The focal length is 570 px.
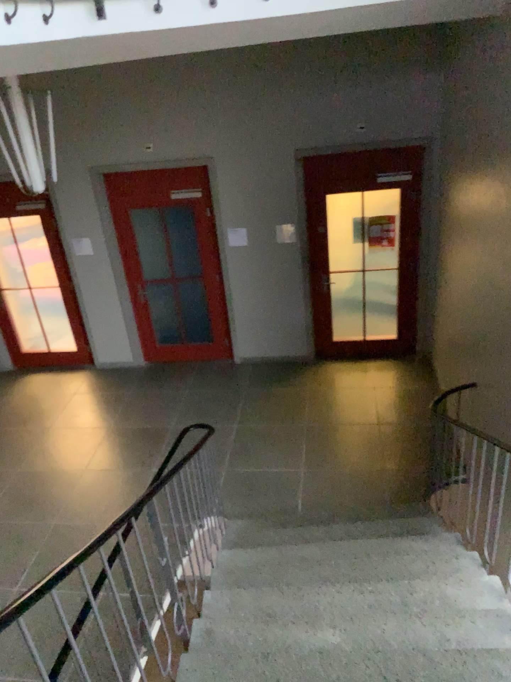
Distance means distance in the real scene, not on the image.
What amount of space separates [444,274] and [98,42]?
10.3 ft

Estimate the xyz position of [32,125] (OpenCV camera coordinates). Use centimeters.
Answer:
(-148, -139, 379)

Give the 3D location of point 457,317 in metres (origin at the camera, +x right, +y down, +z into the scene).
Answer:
(1.69, -0.14, 4.73)

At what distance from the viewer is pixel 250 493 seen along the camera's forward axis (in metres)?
4.90

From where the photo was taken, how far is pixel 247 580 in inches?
129

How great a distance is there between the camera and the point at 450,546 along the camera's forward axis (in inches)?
147

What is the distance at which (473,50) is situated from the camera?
384cm

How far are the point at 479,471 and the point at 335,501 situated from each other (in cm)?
115

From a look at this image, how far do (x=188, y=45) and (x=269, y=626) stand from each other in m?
3.00

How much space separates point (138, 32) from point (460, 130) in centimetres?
247

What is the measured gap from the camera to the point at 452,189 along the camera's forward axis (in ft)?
14.4

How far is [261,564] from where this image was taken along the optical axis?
3.53 m

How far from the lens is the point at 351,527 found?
416cm

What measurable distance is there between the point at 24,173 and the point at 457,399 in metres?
3.82

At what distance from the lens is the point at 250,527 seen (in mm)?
4258

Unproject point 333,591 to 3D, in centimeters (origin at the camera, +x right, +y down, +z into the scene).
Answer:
(43, 141, 312)

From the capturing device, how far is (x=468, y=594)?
120 inches
